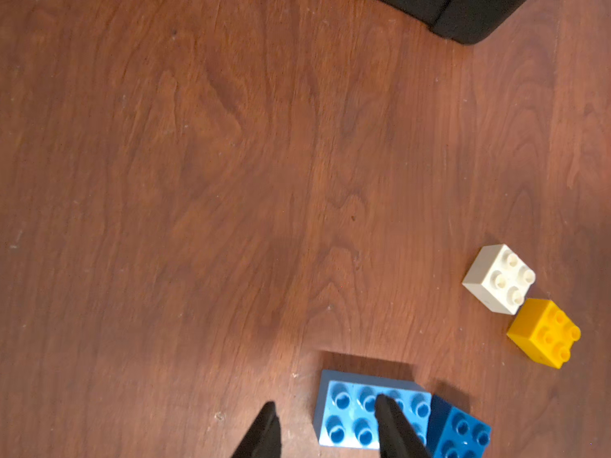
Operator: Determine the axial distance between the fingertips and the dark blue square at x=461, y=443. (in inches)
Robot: 1.3
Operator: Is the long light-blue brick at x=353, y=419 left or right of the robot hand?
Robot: right
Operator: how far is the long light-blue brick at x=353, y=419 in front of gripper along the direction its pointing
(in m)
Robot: 0.030
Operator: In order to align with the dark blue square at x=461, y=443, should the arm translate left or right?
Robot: right
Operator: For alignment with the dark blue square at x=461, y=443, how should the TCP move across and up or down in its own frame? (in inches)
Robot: right: 3.0, then down: 3.3
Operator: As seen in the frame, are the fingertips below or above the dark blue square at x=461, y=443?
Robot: above
